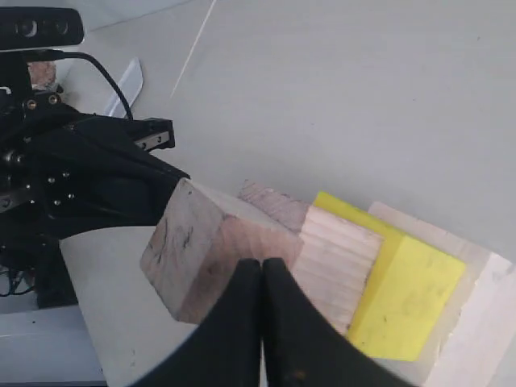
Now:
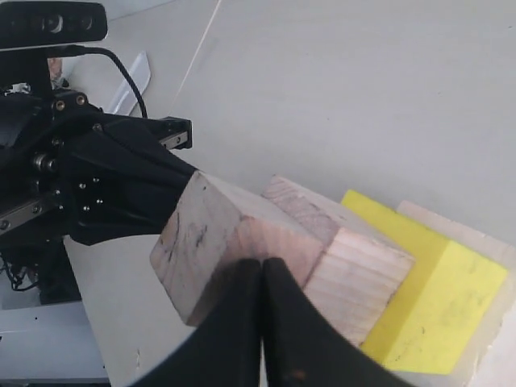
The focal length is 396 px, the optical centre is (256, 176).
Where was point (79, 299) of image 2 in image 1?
[76, 303]
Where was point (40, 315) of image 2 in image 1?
[38, 319]
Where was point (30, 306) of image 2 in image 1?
[27, 310]
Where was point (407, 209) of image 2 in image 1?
[379, 209]
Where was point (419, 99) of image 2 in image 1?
[396, 105]
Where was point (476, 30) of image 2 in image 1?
[449, 38]
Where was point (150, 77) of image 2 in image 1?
[143, 83]
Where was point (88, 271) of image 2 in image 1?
[84, 274]
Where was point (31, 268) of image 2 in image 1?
[29, 273]
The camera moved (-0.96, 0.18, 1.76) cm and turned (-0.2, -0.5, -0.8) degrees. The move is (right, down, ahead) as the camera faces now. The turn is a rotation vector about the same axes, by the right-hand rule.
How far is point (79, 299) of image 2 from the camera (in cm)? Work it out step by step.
Same point in image 1: (76, 303)
Lens distortion: small
Without the rotation = (76, 303) rotated by (0.2, 0.5, 0.8) degrees = (79, 298)
Parallax in y = 298 - 299 = -1 px, too small to triangulate
Depth: about 124.6 cm
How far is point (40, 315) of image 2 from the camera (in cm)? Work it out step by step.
Same point in image 1: (38, 319)
Lens distortion: small
Without the rotation = (38, 319) rotated by (0.2, 0.5, 0.8) degrees = (41, 314)
Parallax in x = 41 - 40 = 1 px, too small to triangulate
Depth: about 121.6 cm
